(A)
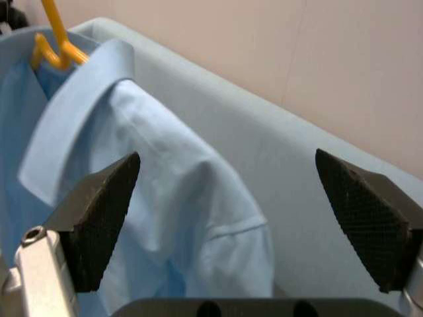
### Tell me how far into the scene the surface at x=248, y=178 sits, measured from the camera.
70.2cm.

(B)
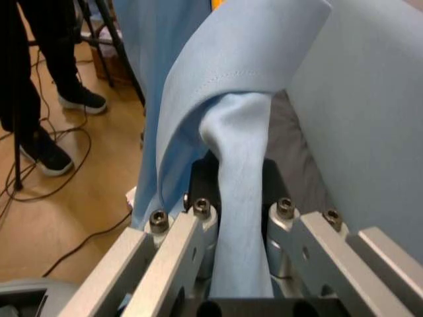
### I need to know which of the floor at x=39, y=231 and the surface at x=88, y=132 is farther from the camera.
The surface at x=88, y=132.

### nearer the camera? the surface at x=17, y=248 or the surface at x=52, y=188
The surface at x=17, y=248.

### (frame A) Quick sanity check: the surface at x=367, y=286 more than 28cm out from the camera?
Yes.

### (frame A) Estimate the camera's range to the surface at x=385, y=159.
54.1cm.

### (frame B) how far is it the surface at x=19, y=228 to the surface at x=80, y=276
36.5cm.

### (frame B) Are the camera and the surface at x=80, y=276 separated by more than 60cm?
Yes.

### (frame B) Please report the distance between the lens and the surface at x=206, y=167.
11.8cm.

